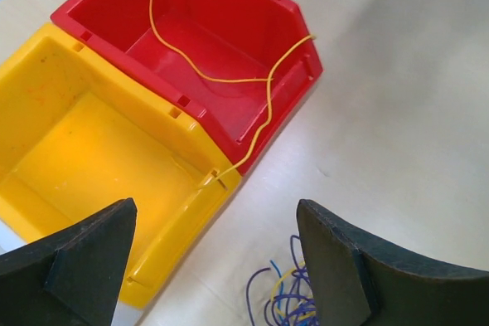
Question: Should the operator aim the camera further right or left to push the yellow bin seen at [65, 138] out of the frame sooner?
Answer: Right.

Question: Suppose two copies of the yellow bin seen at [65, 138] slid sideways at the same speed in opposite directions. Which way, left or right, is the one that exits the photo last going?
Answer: Right.

